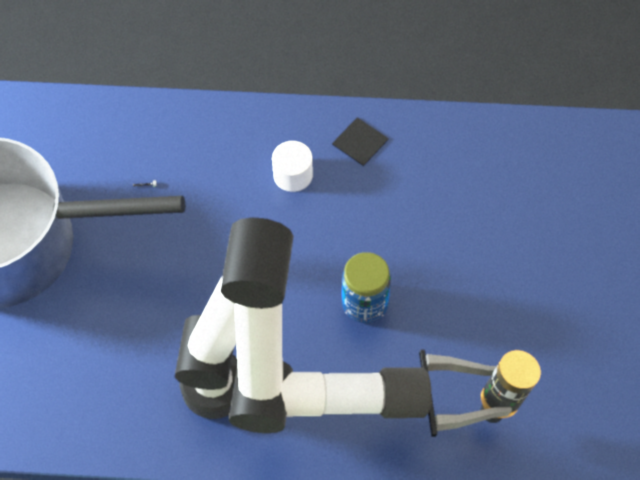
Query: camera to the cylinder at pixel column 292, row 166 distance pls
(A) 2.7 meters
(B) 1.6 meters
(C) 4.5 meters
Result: (B)
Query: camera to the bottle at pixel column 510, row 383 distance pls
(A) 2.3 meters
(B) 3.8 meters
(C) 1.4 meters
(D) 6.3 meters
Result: (C)
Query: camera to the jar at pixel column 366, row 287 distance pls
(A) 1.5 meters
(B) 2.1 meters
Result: (A)
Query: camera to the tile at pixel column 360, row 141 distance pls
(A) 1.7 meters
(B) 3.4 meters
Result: (A)
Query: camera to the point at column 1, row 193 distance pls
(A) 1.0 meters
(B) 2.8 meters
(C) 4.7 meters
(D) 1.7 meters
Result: (D)
